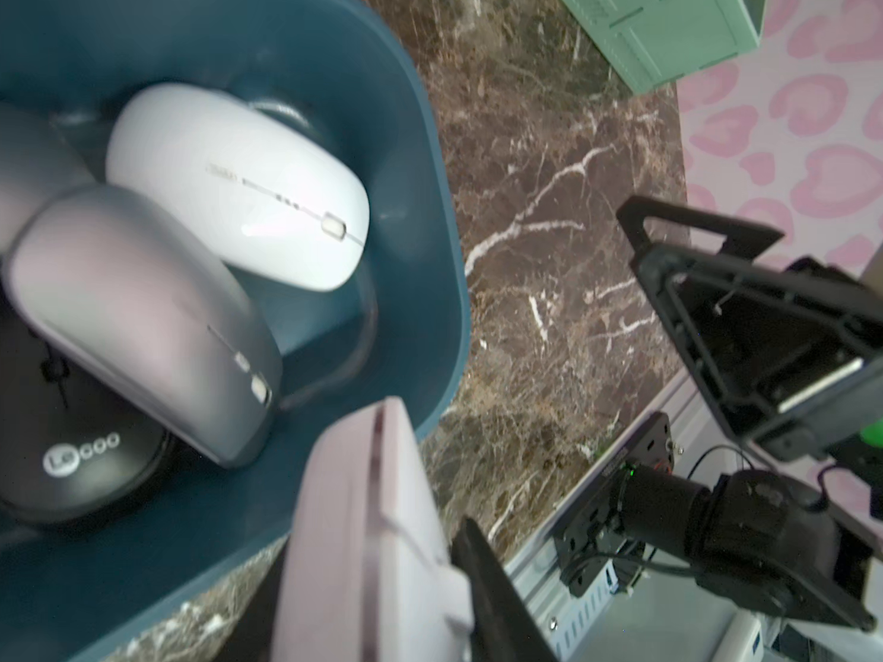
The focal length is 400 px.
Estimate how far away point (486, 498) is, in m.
0.29
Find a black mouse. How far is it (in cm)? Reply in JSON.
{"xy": [61, 446], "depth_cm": 12.8}
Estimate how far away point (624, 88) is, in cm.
36.3
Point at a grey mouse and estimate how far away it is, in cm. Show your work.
Pixel: (120, 288)
Opposite edges: (108, 386), (206, 249)
Apparent size = sqrt((206 - 108)^2 + (386 - 249)^2) = 168 px
True size: about 5.2 cm
Depth = focal length * true size / apparent size = 400 * 5.2 / 168 = 12.4 cm
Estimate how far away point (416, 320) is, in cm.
19.7
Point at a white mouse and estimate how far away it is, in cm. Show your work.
Pixel: (259, 191)
Opposite edges: (205, 245), (279, 122)
Apparent size = sqrt((279 - 205)^2 + (245 - 122)^2) = 144 px
True size: about 5.5 cm
Depth = focal length * true size / apparent size = 400 * 5.5 / 144 = 15.3 cm
